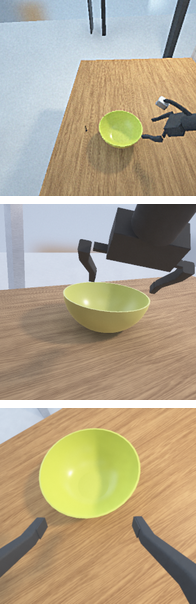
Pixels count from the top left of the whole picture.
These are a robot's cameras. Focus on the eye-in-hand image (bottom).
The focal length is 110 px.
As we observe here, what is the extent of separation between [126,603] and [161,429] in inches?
16.95

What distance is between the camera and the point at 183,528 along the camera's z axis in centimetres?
22.8

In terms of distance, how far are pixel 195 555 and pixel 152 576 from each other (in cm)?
9.5

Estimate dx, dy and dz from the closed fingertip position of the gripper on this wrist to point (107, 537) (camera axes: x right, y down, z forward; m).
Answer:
(0.030, 0.053, 0.122)

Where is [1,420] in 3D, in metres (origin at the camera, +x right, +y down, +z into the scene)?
(-1.188, -1.046, 1.326)

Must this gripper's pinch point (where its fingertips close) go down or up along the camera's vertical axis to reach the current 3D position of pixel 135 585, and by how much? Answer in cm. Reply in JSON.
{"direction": "down", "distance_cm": 13.7}

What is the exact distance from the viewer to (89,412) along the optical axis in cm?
35.3

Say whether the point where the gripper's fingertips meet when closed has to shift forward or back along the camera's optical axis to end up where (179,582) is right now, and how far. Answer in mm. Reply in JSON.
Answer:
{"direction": "back", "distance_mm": 48}

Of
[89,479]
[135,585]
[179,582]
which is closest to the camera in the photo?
[179,582]

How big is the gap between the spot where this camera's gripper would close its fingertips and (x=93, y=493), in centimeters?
15.8

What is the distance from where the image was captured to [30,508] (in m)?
0.281

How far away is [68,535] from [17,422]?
172.2 centimetres

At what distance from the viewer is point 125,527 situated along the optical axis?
0.794ft

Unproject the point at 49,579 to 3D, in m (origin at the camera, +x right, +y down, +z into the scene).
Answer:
(-0.104, 0.157, 0.231)

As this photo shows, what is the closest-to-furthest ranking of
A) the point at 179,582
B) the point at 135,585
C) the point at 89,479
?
the point at 179,582 < the point at 135,585 < the point at 89,479

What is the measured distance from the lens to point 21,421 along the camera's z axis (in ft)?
4.206

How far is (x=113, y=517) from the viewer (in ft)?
0.824

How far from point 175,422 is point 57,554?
469 mm

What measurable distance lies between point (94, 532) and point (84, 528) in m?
0.024

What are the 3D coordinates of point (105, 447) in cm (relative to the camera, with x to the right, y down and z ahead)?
(1.7, -13.9, 25.8)

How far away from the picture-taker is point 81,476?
0.938 ft

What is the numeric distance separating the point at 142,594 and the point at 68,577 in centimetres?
14.9

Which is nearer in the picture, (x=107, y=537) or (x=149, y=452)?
(x=107, y=537)

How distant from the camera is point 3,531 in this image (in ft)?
0.895

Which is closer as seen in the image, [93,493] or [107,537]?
[107,537]

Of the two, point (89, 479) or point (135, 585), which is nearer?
point (135, 585)

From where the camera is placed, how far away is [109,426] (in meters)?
0.328
